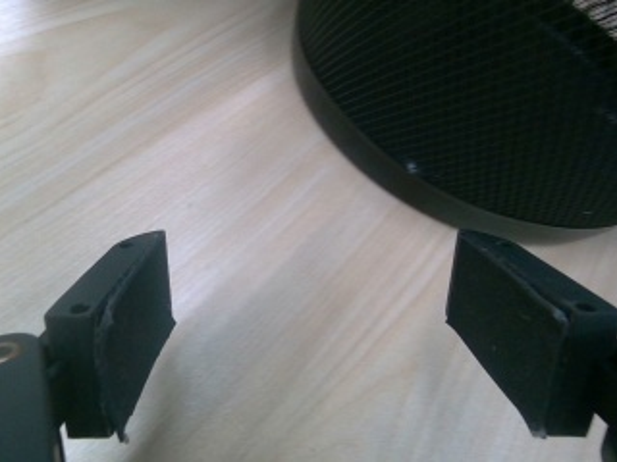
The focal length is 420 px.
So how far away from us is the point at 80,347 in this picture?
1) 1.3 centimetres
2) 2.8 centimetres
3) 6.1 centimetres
3

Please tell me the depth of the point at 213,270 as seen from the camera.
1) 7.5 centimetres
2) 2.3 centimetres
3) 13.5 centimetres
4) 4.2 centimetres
3

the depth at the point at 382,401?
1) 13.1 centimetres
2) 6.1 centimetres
1

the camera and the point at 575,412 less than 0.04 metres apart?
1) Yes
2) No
2

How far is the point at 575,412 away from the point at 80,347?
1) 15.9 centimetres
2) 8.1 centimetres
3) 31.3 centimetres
2

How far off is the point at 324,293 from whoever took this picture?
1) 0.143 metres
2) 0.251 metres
1

